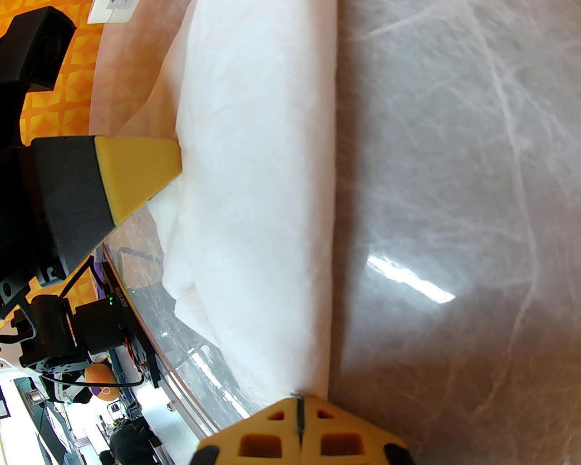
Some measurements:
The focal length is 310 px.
So how far away from us is the spot at pixel (304, 333) in this picture, in centimetres? A rough figure will do.

8

For this photo, is the spot at pixel (221, 440) or the spot at pixel (169, 361) closer to the camera?

spot at pixel (221, 440)

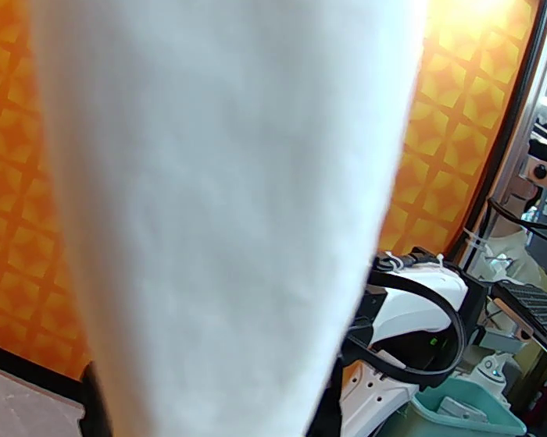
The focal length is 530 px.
So how far away from us is the spot at pixel (164, 396) in this picture, in centimetres? A rough figure will do.

4

For this photo, is the spot at pixel (491, 365) or the spot at pixel (529, 378) closer to the camera?

spot at pixel (491, 365)

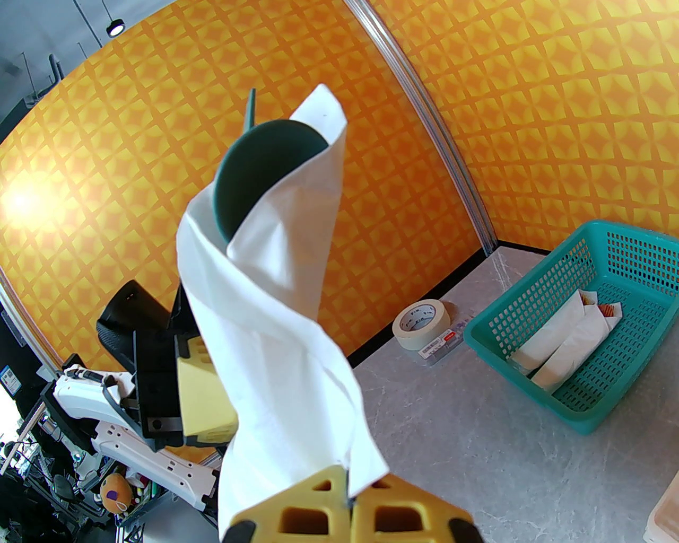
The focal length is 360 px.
So how far away from us is the spot at pixel (541, 338) in this picture, in centimetres? A rough figure will do.

49

For this photo, is the spot at pixel (286, 28) or the spot at pixel (605, 377) closer to the camera?

spot at pixel (605, 377)

